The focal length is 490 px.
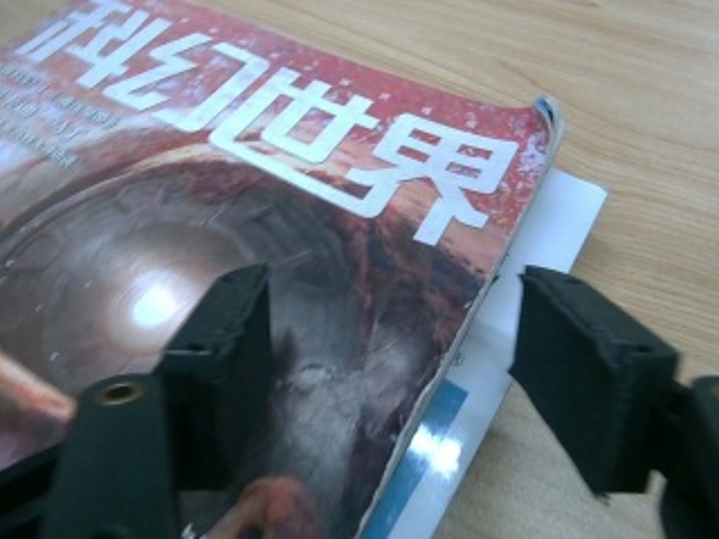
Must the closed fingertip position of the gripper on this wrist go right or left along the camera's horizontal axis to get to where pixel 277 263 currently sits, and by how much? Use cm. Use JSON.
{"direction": "left", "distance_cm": 2.7}

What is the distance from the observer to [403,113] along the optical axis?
0.146m

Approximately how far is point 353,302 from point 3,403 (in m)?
0.079

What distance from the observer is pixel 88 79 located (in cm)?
15.6

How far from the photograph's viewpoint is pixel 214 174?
135 mm

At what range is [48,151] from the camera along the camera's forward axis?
140 millimetres

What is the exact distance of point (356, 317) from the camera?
0.366 feet

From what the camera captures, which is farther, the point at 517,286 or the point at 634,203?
the point at 634,203

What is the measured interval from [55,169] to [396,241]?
9.9cm

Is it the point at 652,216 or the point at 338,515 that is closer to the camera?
the point at 338,515

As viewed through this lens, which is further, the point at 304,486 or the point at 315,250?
the point at 315,250

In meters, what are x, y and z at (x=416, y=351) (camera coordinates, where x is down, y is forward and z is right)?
(0.018, 0.106, 0.012)

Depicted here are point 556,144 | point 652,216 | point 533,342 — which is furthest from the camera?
point 652,216

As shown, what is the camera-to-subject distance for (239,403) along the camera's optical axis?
72 mm

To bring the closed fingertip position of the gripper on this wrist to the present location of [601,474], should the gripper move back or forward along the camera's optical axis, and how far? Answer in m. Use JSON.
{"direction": "back", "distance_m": 0.042}

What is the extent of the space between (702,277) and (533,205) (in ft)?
0.189

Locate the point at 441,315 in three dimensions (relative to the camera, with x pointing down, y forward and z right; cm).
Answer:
(1.0, 10.9, 1.8)

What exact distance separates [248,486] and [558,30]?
21.1 centimetres

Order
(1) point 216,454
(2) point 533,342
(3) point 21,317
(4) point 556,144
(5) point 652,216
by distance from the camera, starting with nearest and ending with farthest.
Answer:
1. (1) point 216,454
2. (2) point 533,342
3. (3) point 21,317
4. (4) point 556,144
5. (5) point 652,216

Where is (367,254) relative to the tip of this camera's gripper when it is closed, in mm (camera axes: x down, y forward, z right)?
(-10, 8, -5)

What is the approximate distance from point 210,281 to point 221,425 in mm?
57

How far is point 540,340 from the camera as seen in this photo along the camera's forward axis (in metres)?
0.086

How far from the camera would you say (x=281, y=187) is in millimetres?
132

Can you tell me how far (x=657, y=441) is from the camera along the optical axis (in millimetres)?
68

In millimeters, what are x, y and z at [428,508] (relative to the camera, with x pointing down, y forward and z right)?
(48, 98, 14)

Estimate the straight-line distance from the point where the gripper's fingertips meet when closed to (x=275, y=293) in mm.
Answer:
27

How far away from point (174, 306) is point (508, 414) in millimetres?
87
